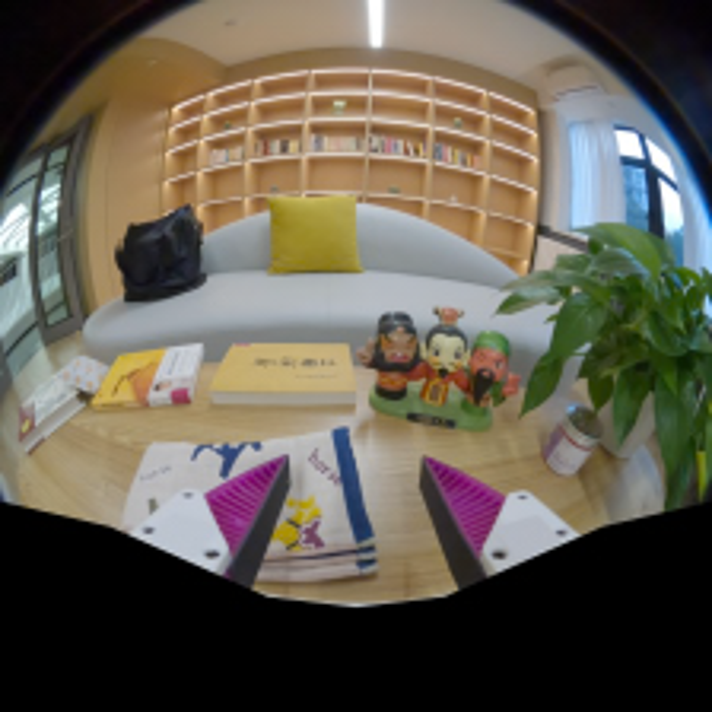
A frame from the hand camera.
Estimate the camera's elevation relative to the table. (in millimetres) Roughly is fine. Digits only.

250

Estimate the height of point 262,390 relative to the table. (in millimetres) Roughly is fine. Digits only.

24

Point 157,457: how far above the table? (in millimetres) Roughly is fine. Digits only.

22

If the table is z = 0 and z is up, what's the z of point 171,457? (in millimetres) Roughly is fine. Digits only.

24

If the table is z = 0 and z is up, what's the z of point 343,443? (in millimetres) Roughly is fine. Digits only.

45

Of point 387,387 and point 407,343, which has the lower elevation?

point 387,387

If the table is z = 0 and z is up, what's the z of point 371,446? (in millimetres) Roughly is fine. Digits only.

0

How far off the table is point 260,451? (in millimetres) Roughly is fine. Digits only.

36

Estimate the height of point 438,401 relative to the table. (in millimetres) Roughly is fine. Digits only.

18

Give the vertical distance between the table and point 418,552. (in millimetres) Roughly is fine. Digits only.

0

